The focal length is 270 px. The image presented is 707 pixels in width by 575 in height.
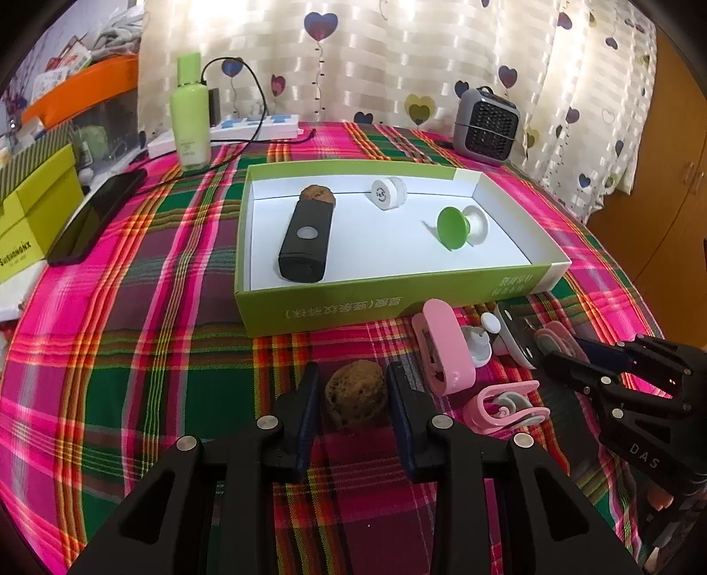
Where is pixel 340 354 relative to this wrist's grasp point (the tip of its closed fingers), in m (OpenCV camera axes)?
(-0.006, -0.008, 0.005)

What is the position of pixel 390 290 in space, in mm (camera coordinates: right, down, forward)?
(18, -5, 129)

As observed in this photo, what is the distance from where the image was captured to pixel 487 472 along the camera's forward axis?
0.062 metres

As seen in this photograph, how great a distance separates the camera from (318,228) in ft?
0.531

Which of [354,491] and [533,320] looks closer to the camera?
[354,491]

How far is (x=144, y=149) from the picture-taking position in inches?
12.33

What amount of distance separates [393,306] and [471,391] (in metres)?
0.062

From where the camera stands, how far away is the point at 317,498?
0.294ft

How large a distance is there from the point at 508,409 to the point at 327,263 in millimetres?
139

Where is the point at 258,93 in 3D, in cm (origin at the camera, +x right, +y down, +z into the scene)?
(-18.6, -40.8, 39.6)

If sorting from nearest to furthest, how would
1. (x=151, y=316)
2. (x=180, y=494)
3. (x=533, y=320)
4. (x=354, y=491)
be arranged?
(x=180, y=494) < (x=354, y=491) < (x=151, y=316) < (x=533, y=320)

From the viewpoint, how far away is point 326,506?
0.087 m

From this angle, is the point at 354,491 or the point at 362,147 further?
the point at 362,147

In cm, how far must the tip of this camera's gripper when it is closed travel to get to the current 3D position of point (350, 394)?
3.2

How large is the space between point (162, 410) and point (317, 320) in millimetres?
93

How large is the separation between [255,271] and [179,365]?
0.074 m

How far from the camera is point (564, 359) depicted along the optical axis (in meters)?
0.124

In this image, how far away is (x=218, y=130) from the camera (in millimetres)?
308

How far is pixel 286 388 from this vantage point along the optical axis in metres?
0.120

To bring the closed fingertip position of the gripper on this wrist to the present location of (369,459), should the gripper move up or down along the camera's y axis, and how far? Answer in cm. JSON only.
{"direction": "down", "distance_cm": 3.3}

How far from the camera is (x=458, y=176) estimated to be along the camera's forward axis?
24.6cm

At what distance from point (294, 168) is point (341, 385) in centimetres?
18.2

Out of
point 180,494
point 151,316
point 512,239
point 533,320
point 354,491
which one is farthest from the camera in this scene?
point 512,239

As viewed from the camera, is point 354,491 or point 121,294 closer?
point 354,491

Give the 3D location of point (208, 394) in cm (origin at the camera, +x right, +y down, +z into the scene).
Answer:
(-6.9, 4.5, 11.1)

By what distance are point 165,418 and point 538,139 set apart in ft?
2.888

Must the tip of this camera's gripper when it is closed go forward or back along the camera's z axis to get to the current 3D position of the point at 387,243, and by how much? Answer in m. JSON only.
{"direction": "forward", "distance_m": 0.066}
